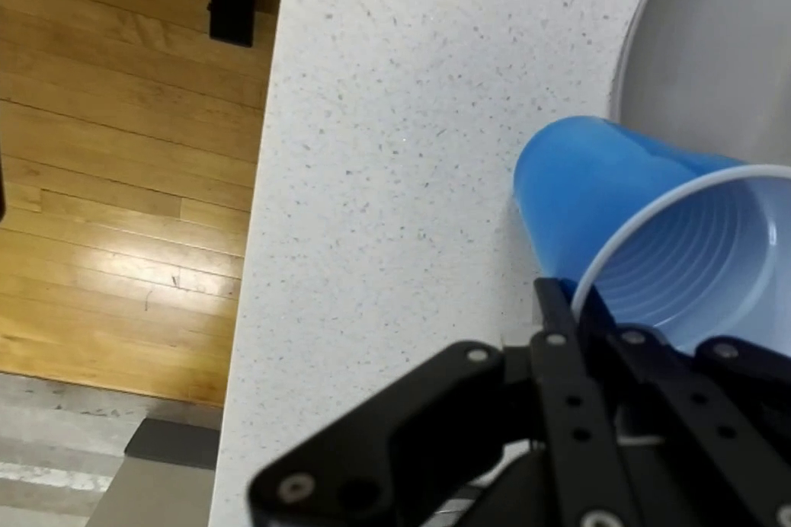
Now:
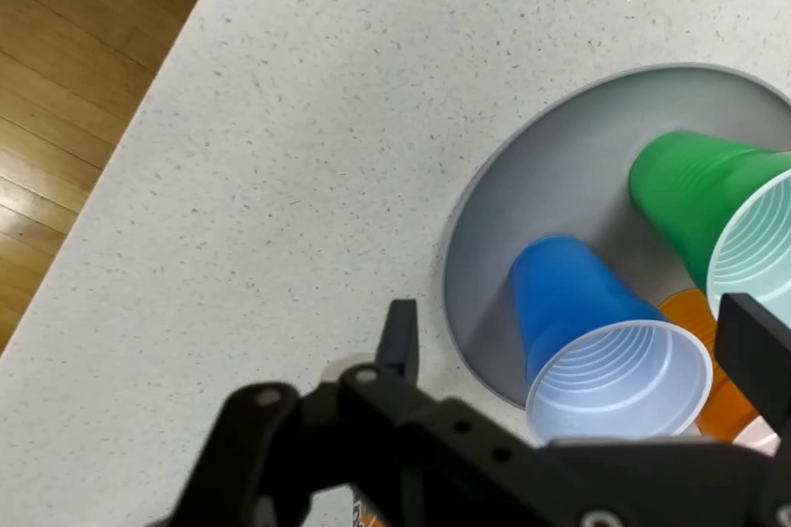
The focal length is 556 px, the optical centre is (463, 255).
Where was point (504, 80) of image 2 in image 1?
out of view
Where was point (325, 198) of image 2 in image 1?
[470, 117]
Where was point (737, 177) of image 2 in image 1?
out of view
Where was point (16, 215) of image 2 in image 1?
[222, 277]
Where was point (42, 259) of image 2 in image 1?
hidden
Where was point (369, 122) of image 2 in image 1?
[492, 12]
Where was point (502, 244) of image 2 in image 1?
[682, 107]
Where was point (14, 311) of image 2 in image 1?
hidden
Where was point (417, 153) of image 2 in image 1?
[553, 30]
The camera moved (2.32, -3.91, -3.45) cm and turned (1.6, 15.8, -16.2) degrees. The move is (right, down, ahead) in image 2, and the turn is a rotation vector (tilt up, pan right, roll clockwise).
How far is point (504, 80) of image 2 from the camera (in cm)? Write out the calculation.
In image 1: out of view, so can't triangulate
Depth by eye ≈ 30.8 cm
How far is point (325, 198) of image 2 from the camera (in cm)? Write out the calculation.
In image 1: (470, 117)
Lens distortion: small
With the camera's turn undone = (470, 117) rotated by (-1.6, -15.8, 16.2) degrees = (353, 116)
Disparity in y = 116 − 198 = -82 px
Pixels from centre = 116 − 255 = -139 px
Depth = (focal length × move down − pixels from centre × move ahead) / disparity = (556 × (-3.91) − (-139) × (-3.45)) / (-82) = (-2173.96 − 479.55) / (-82) = -2653.51 / (-82) = 32.4 cm
